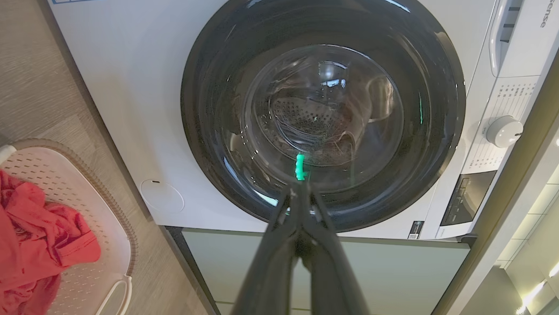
> Give the 3D coordinates of the white knob relative to the camera origin, in inches, with the axis convention x right, y down, z forward.
(12.6, -1.6, 16.5)
